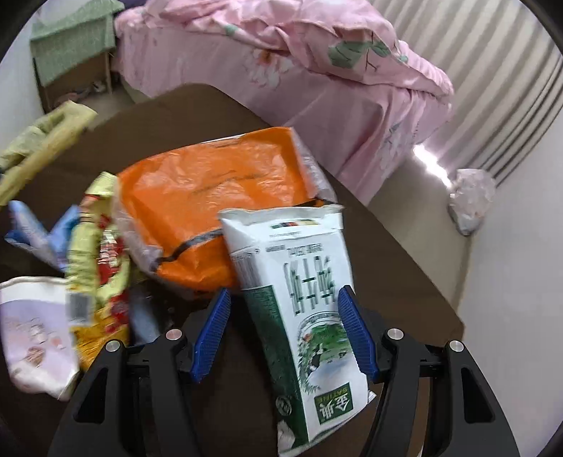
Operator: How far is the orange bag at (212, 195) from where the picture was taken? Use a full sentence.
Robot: From the lens, the orange bag at (212, 195) is about 0.134 m away.
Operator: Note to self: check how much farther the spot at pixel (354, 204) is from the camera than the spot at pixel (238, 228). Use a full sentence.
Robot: From the camera, the spot at pixel (354, 204) is more distant than the spot at pixel (238, 228) by 0.135 m.
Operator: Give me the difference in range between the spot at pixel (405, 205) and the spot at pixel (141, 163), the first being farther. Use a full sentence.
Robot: Along the optical axis, the spot at pixel (405, 205) lies beyond the spot at pixel (141, 163) by 0.974 m.
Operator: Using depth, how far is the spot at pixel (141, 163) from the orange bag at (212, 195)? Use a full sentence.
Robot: Taking depth into account, the spot at pixel (141, 163) and the orange bag at (212, 195) are 0.057 m apart.
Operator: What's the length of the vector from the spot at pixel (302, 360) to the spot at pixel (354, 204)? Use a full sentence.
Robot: The spot at pixel (354, 204) lies at a distance from the spot at pixel (302, 360) of about 0.184 m.
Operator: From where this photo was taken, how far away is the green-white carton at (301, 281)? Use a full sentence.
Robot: The green-white carton at (301, 281) appears at a camera distance of 0.103 m.
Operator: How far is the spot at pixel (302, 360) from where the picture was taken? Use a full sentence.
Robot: The picture puts the spot at pixel (302, 360) at a depth of 0.097 m.
